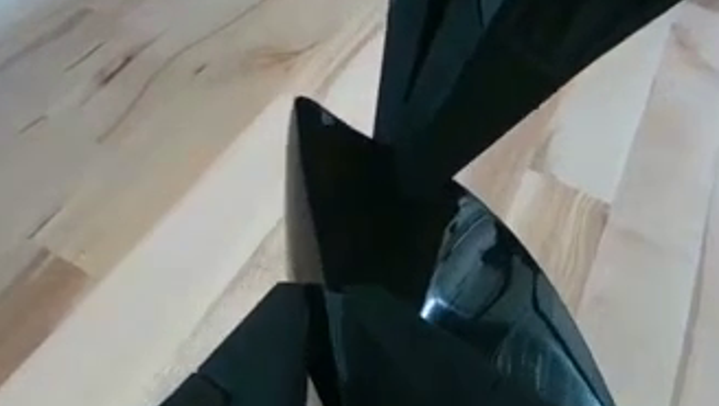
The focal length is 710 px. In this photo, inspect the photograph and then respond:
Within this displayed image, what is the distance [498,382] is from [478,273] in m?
0.075

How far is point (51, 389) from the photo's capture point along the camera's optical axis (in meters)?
0.243

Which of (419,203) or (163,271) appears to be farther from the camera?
(163,271)

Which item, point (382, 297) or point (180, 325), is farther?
point (180, 325)

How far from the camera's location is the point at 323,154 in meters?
0.137

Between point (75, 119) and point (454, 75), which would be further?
point (75, 119)

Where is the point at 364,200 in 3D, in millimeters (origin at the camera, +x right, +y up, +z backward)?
(1, 0, -139)

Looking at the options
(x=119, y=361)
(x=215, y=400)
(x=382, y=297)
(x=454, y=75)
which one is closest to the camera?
(x=215, y=400)

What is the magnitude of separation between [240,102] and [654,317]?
21.9cm

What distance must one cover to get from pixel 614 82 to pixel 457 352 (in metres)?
0.397

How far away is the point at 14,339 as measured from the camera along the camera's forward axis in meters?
0.253

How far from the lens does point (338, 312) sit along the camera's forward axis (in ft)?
0.355

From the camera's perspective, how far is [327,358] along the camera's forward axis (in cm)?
10.6

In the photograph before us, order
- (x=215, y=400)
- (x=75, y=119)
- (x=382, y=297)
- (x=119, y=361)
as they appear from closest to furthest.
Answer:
(x=215, y=400) → (x=382, y=297) → (x=119, y=361) → (x=75, y=119)

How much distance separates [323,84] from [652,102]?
19.4cm

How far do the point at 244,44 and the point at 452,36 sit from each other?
284mm

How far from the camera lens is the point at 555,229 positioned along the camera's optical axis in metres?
0.350

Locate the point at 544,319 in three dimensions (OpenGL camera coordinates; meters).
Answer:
(0.036, -0.023, -0.149)

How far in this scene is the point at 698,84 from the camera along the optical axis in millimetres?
459

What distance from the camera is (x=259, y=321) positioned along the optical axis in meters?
0.089

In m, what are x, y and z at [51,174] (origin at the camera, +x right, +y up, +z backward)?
(-0.141, 0.013, -0.309)

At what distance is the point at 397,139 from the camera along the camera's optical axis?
0.143 metres

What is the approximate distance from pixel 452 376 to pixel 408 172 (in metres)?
0.073
